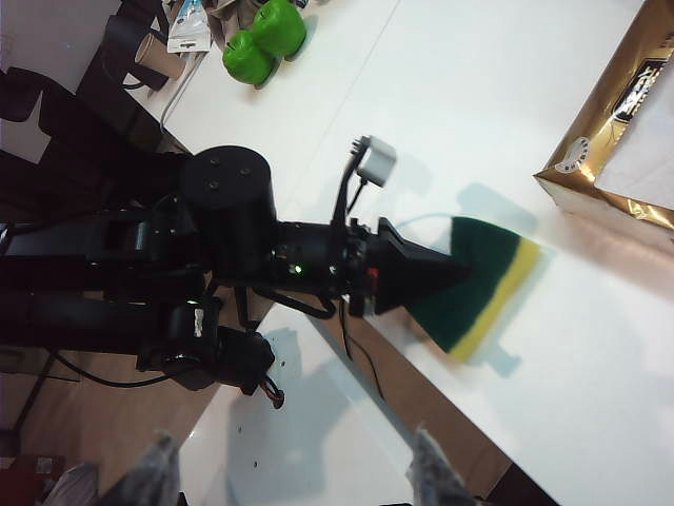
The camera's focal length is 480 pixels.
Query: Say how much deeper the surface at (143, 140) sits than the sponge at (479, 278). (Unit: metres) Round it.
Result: 3.10 m.
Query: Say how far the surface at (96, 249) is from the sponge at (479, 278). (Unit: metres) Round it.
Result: 0.29 m.
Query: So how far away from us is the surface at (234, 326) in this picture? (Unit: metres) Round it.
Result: 2.12 m.
